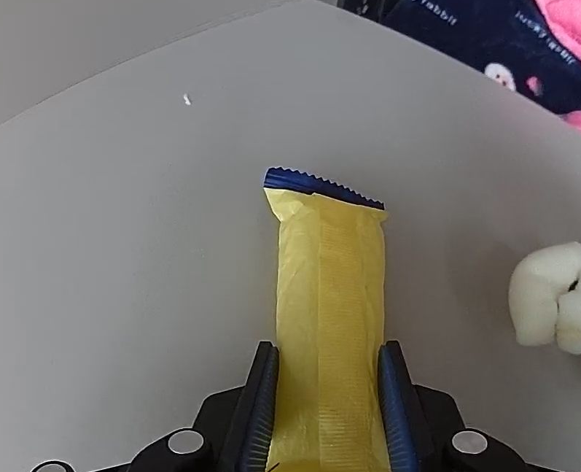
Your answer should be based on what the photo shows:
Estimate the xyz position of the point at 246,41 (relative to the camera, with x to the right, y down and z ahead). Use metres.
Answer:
(-0.033, -0.135, 0.292)

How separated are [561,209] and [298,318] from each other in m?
0.186

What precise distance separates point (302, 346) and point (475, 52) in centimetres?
42.2

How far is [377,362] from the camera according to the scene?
113 mm

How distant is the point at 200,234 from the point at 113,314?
47mm

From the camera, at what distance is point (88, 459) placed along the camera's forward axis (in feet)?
0.362

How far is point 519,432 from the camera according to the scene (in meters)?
0.132

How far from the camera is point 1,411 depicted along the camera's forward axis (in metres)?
0.113

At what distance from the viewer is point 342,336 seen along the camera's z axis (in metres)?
0.113

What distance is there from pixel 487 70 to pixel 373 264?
1.233 ft

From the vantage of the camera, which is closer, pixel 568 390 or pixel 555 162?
pixel 568 390

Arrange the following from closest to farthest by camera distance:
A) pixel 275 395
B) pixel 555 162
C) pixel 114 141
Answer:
pixel 275 395 < pixel 114 141 < pixel 555 162

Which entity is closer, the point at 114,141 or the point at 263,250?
the point at 263,250

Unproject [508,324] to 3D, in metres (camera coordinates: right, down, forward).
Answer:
(0.087, 0.035, 0.164)

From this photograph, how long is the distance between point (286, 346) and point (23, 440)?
3.46 inches

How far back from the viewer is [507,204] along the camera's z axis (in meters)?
0.215

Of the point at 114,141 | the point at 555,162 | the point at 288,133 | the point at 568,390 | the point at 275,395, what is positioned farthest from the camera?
the point at 555,162

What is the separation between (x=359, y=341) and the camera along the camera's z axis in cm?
11.3

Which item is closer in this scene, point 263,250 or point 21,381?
point 21,381

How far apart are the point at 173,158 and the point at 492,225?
154mm

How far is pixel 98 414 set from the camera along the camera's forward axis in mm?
120

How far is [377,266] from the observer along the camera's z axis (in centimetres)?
13.5

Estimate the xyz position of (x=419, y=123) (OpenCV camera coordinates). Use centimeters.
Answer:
(7.5, -6.7, 25.1)
